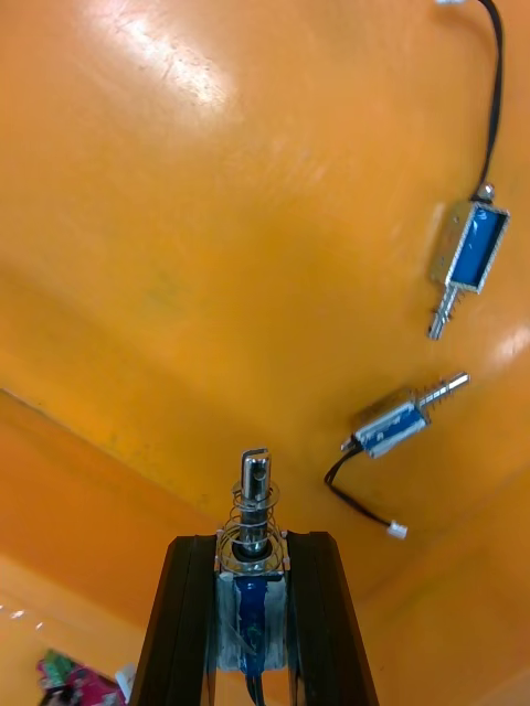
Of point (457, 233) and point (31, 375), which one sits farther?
point (31, 375)

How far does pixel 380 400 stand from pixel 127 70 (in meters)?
0.163

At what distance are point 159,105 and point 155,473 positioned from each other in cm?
15.9

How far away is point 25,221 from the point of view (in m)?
0.169

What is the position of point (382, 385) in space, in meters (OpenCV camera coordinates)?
(0.056, 0.019, 0.190)

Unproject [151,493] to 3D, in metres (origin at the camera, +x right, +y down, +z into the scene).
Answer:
(-0.049, 0.073, 0.208)

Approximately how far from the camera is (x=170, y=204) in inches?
6.52

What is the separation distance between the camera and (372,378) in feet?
0.620

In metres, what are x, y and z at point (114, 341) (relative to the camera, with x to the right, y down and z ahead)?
(-0.060, 0.000, 0.186)

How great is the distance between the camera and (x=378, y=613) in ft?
0.734

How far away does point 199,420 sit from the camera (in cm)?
19.9

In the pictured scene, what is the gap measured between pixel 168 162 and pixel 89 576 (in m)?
0.156

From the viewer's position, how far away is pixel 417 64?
0.484ft

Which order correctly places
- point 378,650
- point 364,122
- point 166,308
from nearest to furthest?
point 364,122
point 166,308
point 378,650

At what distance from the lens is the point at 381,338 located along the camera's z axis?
18.2 centimetres

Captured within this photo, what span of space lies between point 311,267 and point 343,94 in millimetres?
62

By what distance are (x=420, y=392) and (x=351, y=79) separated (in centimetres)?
12.4

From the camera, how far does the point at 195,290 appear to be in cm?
17.7

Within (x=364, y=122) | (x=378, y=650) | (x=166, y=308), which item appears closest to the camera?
(x=364, y=122)

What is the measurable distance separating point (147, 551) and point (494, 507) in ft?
0.531

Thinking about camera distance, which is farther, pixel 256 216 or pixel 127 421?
pixel 127 421

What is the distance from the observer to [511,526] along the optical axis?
193 millimetres

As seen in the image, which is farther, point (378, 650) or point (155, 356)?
point (378, 650)
